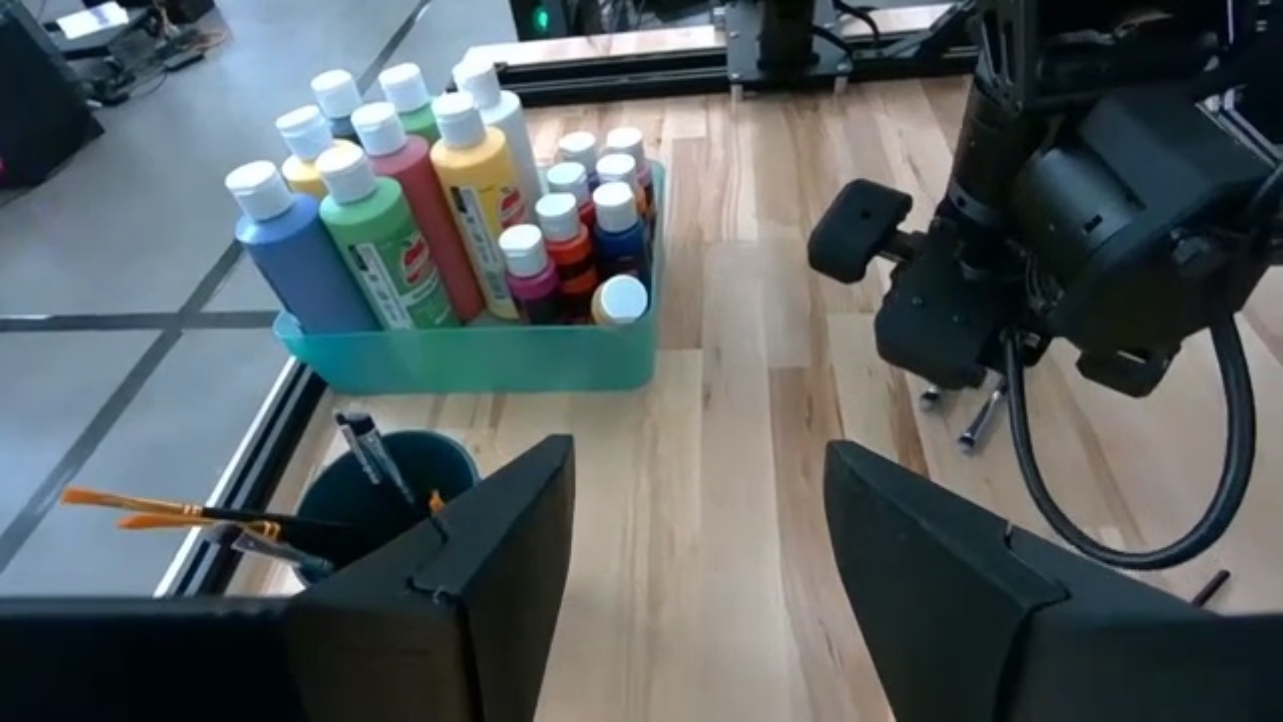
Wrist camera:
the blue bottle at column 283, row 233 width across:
46 mm
